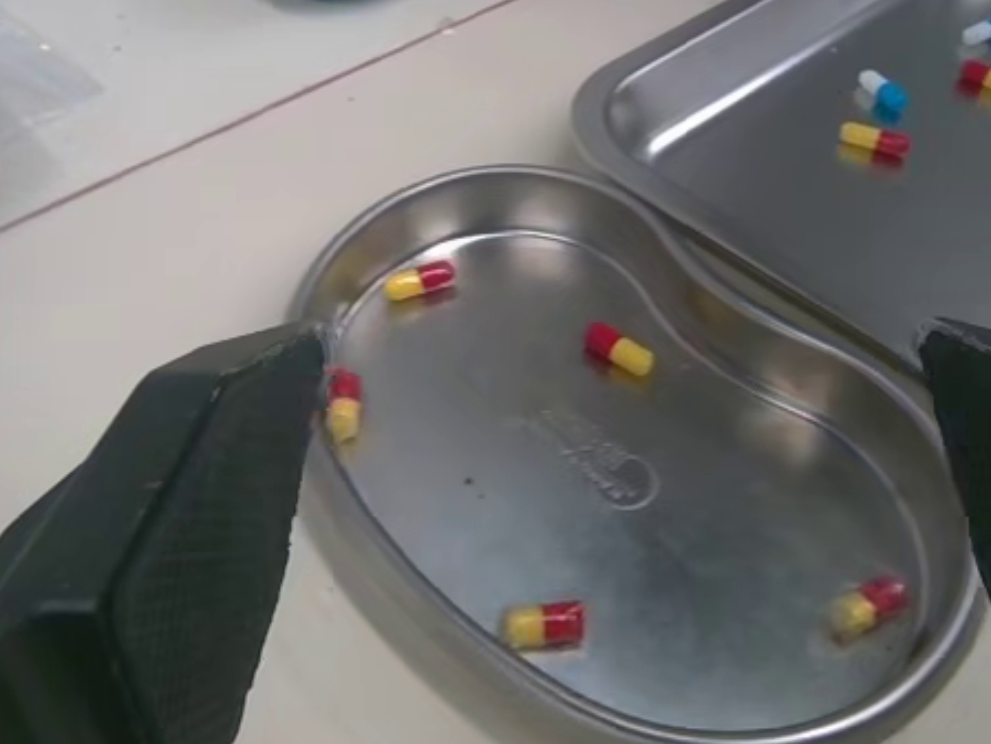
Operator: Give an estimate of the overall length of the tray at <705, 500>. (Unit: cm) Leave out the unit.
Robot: 16.9
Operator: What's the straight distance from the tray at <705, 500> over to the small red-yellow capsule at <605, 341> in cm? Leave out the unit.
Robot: 5.1
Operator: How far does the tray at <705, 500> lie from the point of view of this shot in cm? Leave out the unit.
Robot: 20.4
